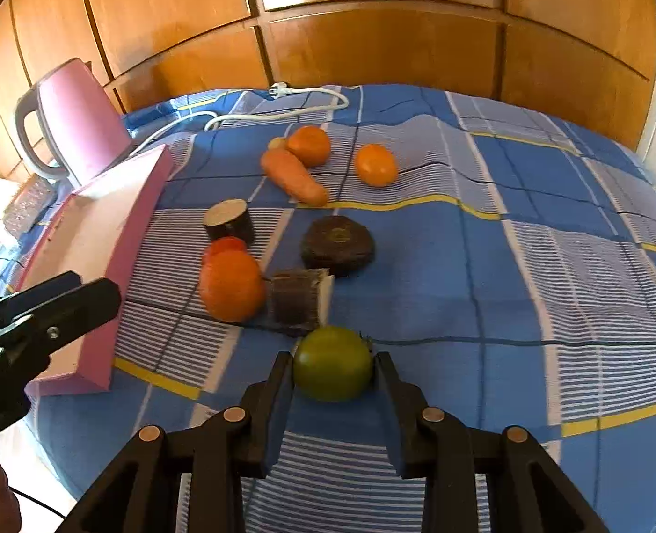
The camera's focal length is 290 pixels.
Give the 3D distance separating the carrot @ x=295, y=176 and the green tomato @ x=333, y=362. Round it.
About 0.16 m.
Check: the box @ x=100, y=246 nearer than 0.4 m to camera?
Yes.
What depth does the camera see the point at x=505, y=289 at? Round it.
About 0.14 m.
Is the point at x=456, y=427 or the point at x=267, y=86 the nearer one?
The point at x=456, y=427.
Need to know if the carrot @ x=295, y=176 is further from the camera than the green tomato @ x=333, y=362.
Yes.
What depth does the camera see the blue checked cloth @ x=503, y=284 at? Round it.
About 0.15 m.
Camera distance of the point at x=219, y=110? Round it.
About 0.42 m.
